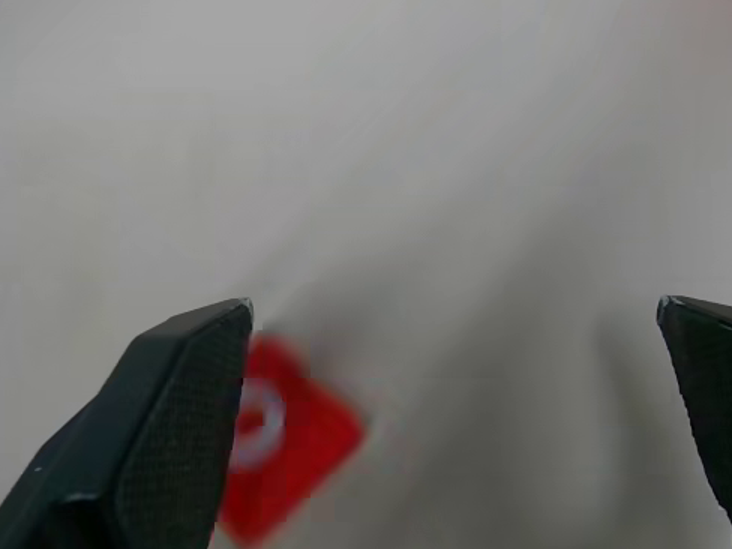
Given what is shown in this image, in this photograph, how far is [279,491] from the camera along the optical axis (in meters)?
0.113

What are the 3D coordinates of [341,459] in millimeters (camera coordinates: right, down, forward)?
(-5, 36, 118)

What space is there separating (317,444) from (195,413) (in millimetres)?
48

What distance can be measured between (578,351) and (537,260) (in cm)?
2.6

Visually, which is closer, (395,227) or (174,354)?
(174,354)

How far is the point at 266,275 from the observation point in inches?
5.56

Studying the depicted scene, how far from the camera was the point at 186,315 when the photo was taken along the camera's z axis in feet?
0.301

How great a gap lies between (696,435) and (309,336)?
0.078 m

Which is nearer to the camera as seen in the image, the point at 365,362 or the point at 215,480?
the point at 215,480

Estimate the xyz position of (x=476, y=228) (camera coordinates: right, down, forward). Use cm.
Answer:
(2.8, -1.2, 15.1)

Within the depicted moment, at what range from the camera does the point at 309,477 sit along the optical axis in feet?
0.378

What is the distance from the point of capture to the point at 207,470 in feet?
0.261

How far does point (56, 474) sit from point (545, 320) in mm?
106

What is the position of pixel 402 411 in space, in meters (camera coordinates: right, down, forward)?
(0.008, 0.029, 0.125)

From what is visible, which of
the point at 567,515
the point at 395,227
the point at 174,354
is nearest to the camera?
the point at 174,354

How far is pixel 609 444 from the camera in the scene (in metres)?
0.119

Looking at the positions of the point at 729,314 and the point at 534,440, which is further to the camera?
the point at 534,440

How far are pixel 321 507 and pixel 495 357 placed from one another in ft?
0.160

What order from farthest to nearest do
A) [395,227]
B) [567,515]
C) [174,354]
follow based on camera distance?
[395,227], [567,515], [174,354]

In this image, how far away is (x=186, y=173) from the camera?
0.517 ft

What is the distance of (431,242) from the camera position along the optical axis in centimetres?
14.8

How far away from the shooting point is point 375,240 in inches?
5.82
